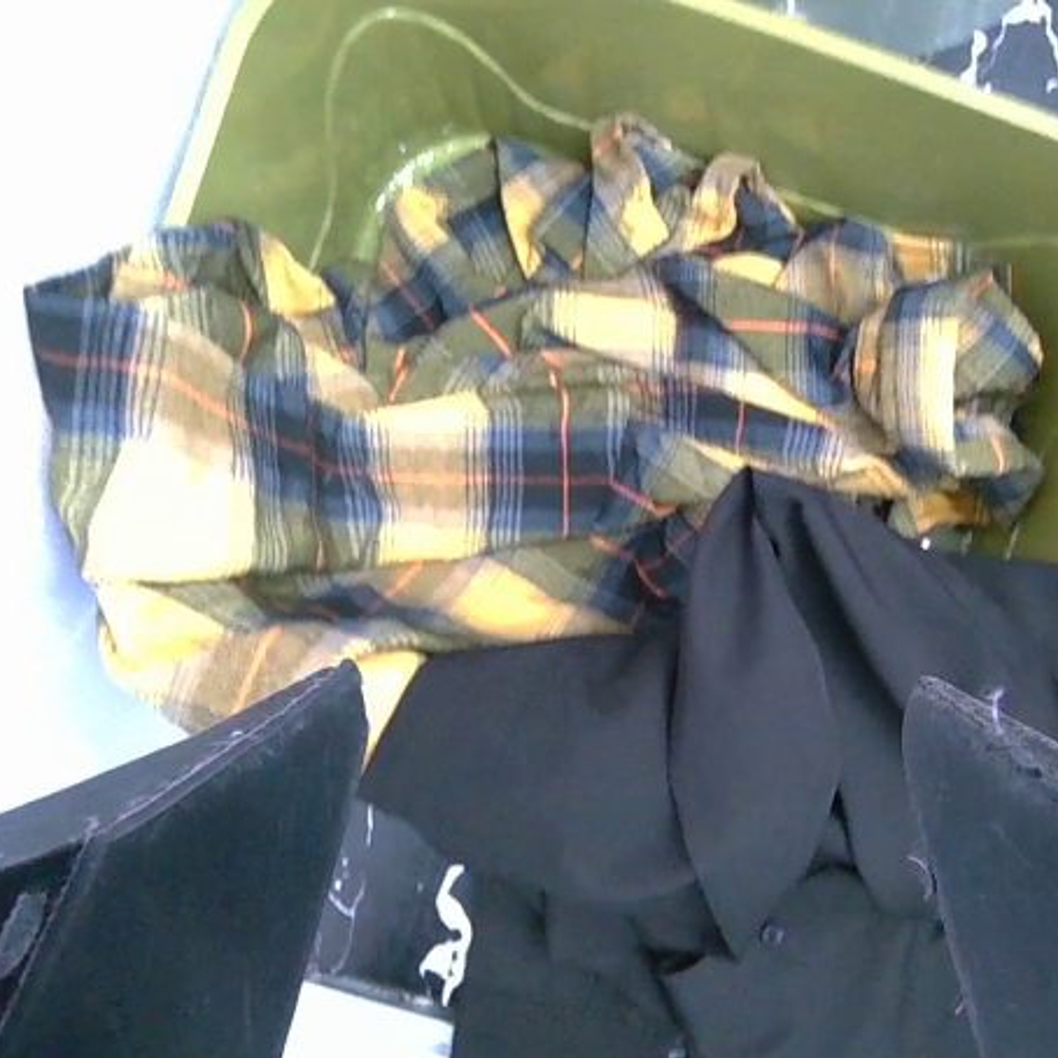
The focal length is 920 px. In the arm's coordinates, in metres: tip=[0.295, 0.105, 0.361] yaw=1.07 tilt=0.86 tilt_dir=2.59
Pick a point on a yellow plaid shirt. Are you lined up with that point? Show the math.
Yellow plaid shirt: at (378, 420)
Spot straight below the gripper: (602, 597)
Gap right in the image ≈ -0.104 m
Gap up in the image ≈ 0.081 m
Image right, in the arm's axes = (cos(yaw), sin(yaw)) = (cos(1.07), sin(1.07)) = (0.480, 0.877)
Image up, in the arm's axes = (-sin(yaw), cos(yaw)) = (-0.877, 0.480)
Move = gap right × image right + gap up × image up = -0.104 × (0.480, 0.877) + 0.081 × (-0.877, 0.480) = (-0.121, -0.052) m
Target = tip + move = (0.295, 0.105) + (-0.121, -0.052) = (0.174, 0.053) m
Distance to move = √((-0.121)² + (-0.052)²) = 0.132 m
Lined up (within 0.02 m)? 0.132 ≥ 0.02, so no
